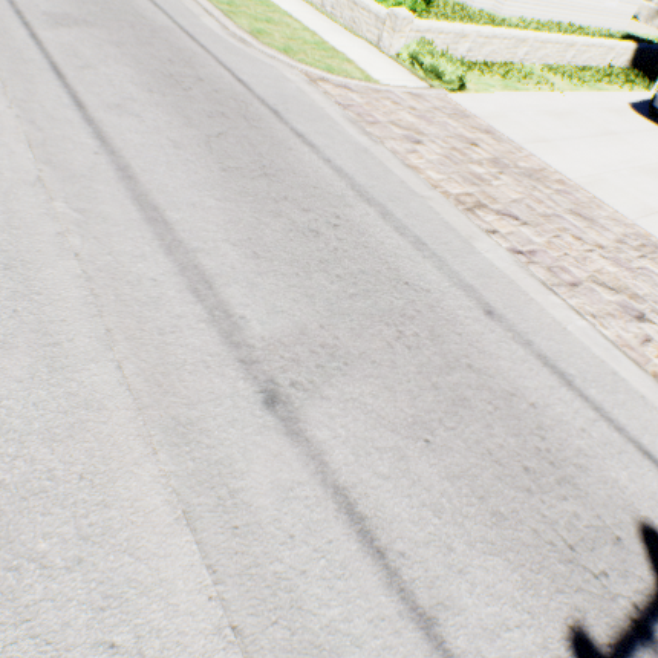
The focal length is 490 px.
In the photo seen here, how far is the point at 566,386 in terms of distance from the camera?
4791mm

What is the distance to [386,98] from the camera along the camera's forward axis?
29.3 ft

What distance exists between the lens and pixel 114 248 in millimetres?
4617

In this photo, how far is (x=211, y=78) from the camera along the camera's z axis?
776cm

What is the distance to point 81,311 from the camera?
405 centimetres

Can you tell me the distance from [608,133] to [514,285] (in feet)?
25.3

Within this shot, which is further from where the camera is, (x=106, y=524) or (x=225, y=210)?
(x=225, y=210)

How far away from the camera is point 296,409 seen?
391cm

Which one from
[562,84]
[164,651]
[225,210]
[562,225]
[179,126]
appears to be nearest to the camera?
[164,651]

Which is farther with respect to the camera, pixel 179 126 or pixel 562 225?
pixel 562 225

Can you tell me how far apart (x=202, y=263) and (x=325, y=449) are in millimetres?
2199

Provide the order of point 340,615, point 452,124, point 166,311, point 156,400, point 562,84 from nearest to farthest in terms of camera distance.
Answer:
1. point 340,615
2. point 156,400
3. point 166,311
4. point 452,124
5. point 562,84

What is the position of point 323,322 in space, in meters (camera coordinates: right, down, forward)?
(-0.05, -0.08, 4.61)

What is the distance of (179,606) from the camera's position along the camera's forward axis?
2874 mm

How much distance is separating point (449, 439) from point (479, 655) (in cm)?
143

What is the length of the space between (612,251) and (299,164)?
4596mm

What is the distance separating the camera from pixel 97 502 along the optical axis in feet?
10.3

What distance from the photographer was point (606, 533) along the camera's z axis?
12.5ft

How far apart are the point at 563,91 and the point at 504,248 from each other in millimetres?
9318

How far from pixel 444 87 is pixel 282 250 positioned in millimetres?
7381

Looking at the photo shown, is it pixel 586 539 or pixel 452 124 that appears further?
pixel 452 124

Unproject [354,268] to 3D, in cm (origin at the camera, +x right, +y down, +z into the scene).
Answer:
(27, -67, 526)

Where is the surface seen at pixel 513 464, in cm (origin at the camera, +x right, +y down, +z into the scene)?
(149, 107, 403)
